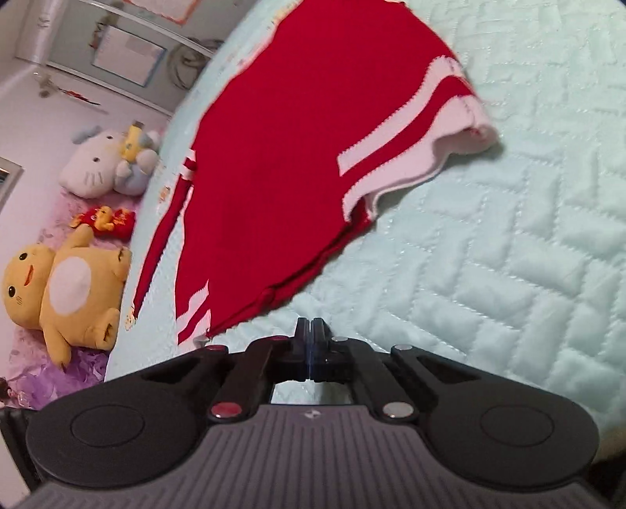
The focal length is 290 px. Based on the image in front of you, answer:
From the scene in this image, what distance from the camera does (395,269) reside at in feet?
0.45

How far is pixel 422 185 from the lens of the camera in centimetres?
13.8

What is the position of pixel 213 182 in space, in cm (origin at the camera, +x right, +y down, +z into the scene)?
(-14.0, -10.1, 37.7)

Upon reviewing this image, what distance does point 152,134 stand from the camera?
1.32m

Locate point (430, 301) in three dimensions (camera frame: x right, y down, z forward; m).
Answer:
(0.050, 0.019, 0.118)

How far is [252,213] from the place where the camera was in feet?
0.84

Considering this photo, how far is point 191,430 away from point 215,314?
221 mm

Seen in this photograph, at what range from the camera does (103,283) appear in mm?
872

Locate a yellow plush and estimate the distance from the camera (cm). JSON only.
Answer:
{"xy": [66, 282], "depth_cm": 78.3}

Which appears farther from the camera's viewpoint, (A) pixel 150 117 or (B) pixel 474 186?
(A) pixel 150 117

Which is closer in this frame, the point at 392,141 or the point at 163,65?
the point at 392,141

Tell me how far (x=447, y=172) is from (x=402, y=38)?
0.13 m

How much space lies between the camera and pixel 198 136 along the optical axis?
0.56m

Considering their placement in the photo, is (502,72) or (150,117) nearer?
(502,72)

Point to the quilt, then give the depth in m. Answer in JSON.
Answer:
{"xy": [509, 274], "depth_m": 0.094}

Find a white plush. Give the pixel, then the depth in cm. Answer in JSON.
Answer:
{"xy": [97, 165], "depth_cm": 114.7}

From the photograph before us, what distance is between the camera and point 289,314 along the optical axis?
0.615 feet

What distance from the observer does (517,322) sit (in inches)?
3.44

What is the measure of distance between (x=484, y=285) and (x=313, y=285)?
102mm

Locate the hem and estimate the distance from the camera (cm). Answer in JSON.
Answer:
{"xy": [411, 133], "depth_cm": 14.4}

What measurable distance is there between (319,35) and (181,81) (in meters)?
2.46
